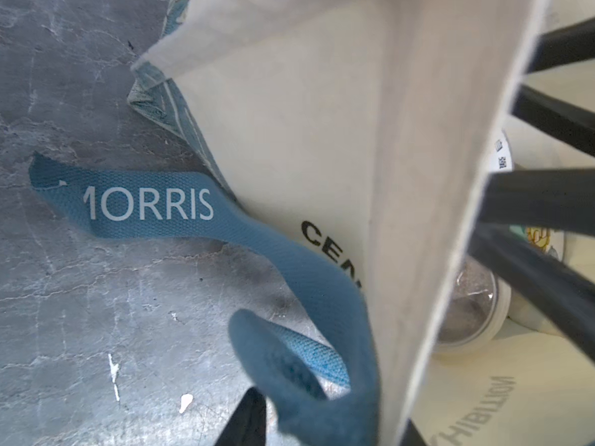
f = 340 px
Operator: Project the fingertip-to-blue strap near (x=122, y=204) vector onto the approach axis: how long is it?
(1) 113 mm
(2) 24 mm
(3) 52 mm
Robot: 1
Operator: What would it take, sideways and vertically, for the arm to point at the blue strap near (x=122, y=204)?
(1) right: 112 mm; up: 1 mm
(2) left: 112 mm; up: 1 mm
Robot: 2
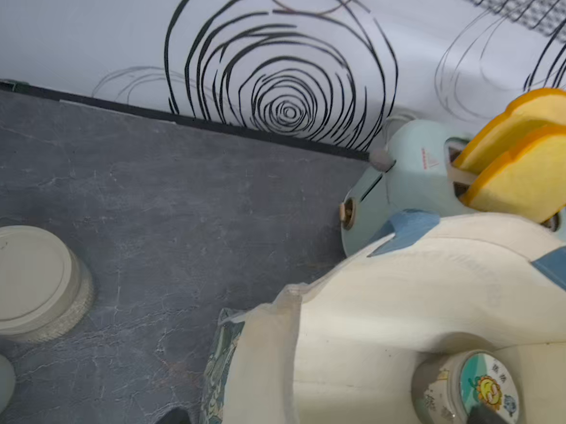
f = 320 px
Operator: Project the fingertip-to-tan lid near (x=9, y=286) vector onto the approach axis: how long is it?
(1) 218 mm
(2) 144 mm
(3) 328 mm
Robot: 2
